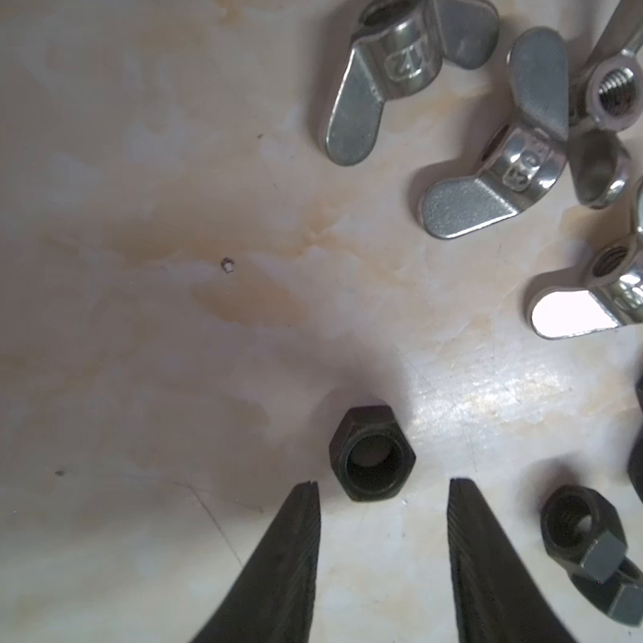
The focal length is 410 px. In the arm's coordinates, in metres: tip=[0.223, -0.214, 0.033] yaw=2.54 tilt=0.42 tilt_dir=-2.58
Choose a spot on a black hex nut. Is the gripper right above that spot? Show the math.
Black hex nut: at (372, 462)
Where the gripper would land: (369, 483)
Error right in the image ~ 0.002 m
Error up in the image ~ 0.003 m
Image right, in the arm's axes = (cos(yaw), sin(yaw)) = (cos(2.54), sin(2.54)) = (-0.824, 0.566)
Image up, in the arm's axes = (-sin(yaw), cos(yaw)) = (-0.566, -0.824)
Move = error right * image right + error up * image up = 0.002 * (-0.824, 0.566) + 0.003 * (-0.566, -0.824) = (-0.003, -0.001) m
New position = tip + move = (0.223, -0.214) + (-0.003, -0.001) = (0.220, -0.215) m
Length of the move = sqrt((-0.003)**2 + (-0.001)**2) = 0.003 m
Lined up (within 0.02 m)? 0.003 < 0.02, so yes
